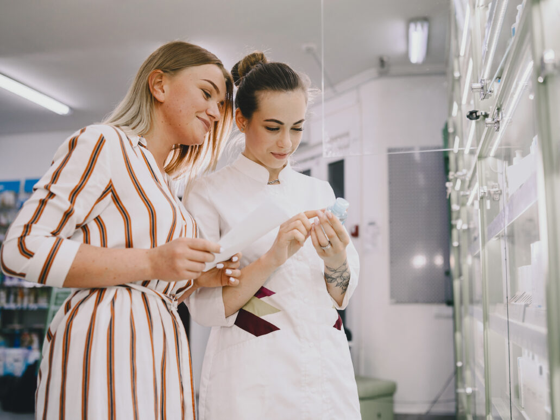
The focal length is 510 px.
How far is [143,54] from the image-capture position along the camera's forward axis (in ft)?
14.8

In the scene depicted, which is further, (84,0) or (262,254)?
(84,0)

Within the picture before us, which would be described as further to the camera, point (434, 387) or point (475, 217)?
point (434, 387)

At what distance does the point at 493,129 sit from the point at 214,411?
3.65 feet

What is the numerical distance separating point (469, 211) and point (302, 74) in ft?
5.30

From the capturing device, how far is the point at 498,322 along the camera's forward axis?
5.38ft

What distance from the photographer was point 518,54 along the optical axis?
1.09m

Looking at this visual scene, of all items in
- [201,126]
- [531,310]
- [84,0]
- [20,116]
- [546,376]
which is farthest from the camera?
[20,116]

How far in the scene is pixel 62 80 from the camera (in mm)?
5039

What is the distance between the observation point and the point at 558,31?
2.54 feet

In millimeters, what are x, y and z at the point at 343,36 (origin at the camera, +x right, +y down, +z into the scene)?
(337, -927, 2722)

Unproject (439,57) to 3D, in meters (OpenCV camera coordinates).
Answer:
(0.74, -0.71, 2.36)

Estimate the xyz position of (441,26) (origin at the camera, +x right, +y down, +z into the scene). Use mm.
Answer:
(727, -822, 2281)

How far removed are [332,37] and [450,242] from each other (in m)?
2.17

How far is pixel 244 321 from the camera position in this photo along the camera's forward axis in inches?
48.9

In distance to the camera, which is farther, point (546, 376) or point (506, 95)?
point (506, 95)

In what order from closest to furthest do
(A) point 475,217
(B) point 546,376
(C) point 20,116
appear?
1. (B) point 546,376
2. (A) point 475,217
3. (C) point 20,116

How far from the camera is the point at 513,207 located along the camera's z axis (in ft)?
4.11

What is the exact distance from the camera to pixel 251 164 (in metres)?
1.40

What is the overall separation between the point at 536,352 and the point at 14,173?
22.9 feet

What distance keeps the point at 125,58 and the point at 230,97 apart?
352 cm

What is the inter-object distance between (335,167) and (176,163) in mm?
3722

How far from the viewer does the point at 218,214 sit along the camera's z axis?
4.36ft
